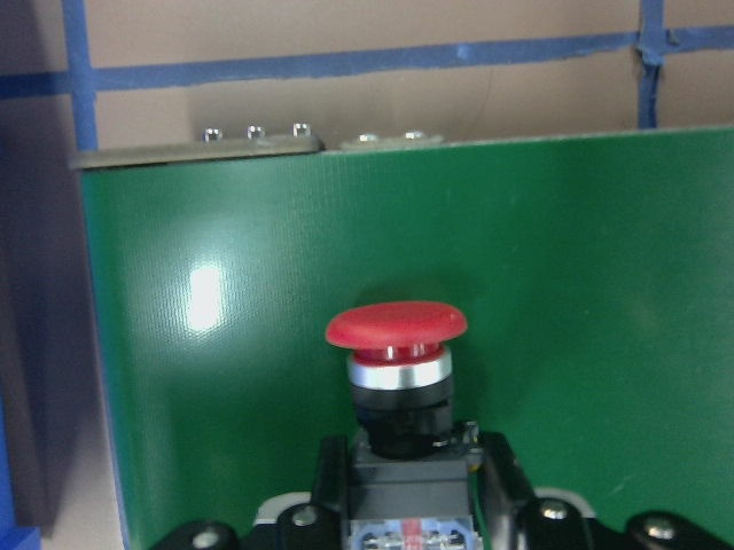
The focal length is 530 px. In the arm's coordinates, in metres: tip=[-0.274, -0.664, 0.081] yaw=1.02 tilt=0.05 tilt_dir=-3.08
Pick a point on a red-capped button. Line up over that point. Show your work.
Red-capped button: pixel (385, 325)
Going straight down, the gripper lands at: (411, 467)
Offset right in the image ≈ -0.007 m
Offset up in the image ≈ 0.045 m
Image right, in the arm's axes = (cos(yaw), sin(yaw)) = (cos(1.02), sin(1.02)) = (0.523, 0.852)
Image up, in the arm's axes = (-sin(yaw), cos(yaw)) = (-0.852, 0.523)
Move = offset right × image right + offset up × image up = -0.007 × (0.523, 0.852) + 0.045 × (-0.852, 0.523) = (-0.042, 0.018) m
Target = tip + move = (-0.274, -0.664) + (-0.042, 0.018) = (-0.316, -0.646) m
Distance to move = √((-0.042)² + 0.018²) = 0.046 m
Lined up before moving (within 0.02 m)? 0.046 ≥ 0.02, so no
